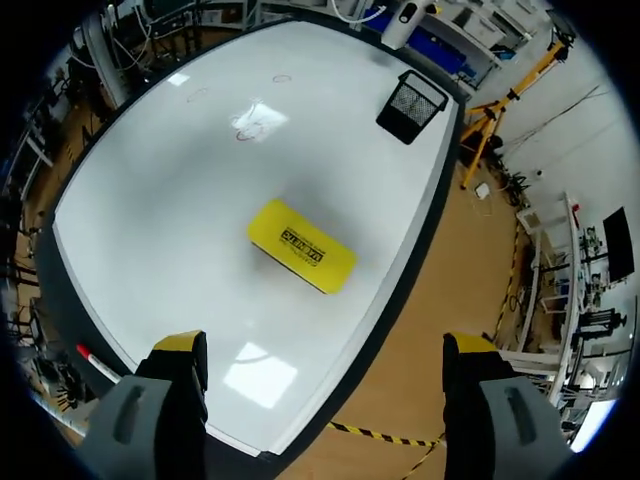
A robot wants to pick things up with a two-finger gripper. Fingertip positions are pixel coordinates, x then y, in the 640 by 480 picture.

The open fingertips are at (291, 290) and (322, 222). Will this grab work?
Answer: Yes

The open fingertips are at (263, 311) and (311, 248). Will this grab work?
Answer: No

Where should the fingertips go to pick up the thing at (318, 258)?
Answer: [[280, 277], [318, 224]]

